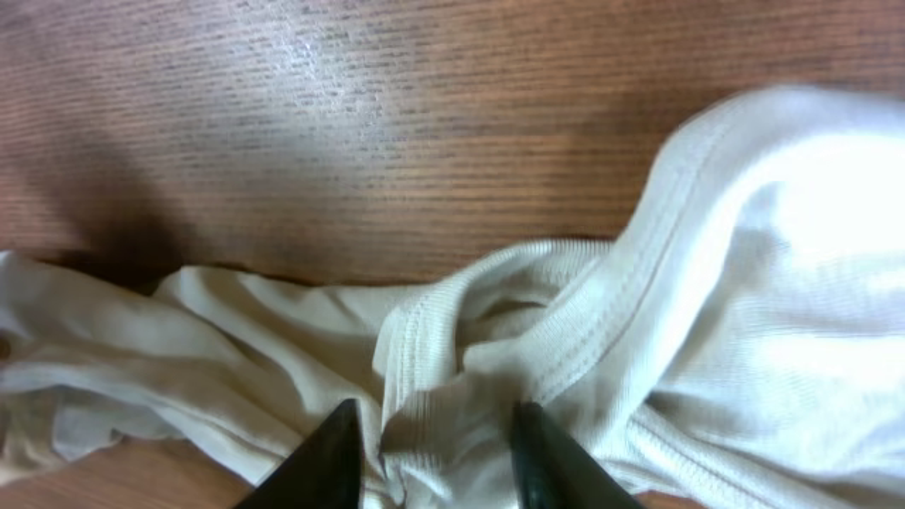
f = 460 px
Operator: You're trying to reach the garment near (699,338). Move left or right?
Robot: It's right for the garment near (699,338).
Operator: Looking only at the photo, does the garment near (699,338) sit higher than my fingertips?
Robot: Yes.
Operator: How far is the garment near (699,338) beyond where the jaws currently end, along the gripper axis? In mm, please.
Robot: Roughly 13 millimetres.
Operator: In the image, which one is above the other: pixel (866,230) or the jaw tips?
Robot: In the image, pixel (866,230) is above the jaw tips.
